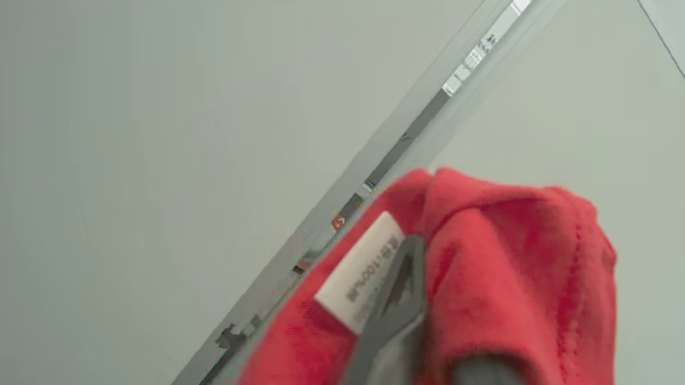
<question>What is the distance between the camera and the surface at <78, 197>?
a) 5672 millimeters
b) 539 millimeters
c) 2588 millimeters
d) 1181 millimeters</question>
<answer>b</answer>
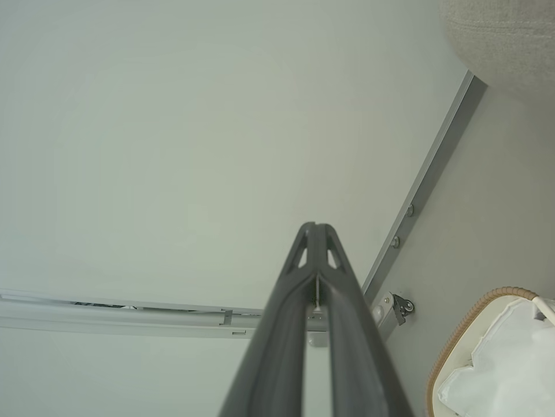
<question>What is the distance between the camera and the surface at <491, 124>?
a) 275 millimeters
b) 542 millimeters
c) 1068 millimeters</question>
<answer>b</answer>
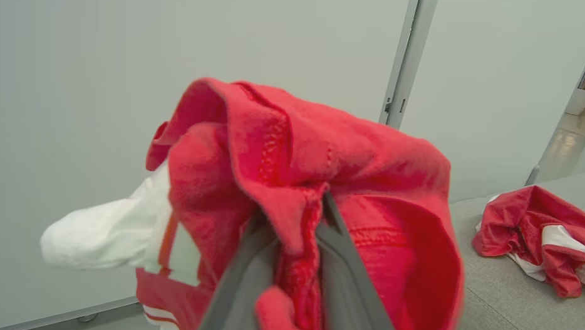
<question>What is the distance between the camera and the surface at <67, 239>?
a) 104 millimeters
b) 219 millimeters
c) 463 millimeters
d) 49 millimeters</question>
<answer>a</answer>
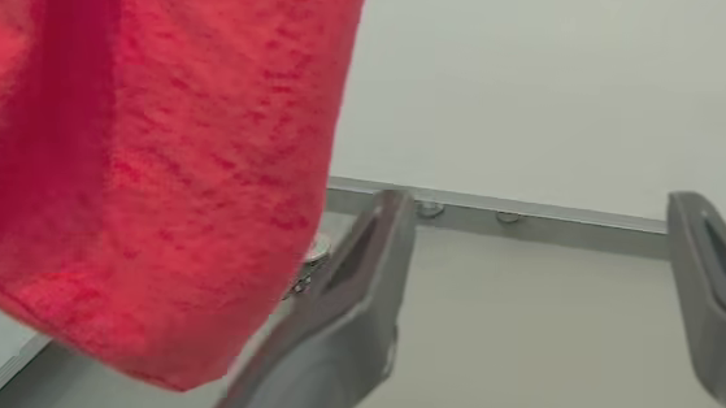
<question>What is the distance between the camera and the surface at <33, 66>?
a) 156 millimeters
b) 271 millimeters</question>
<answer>a</answer>
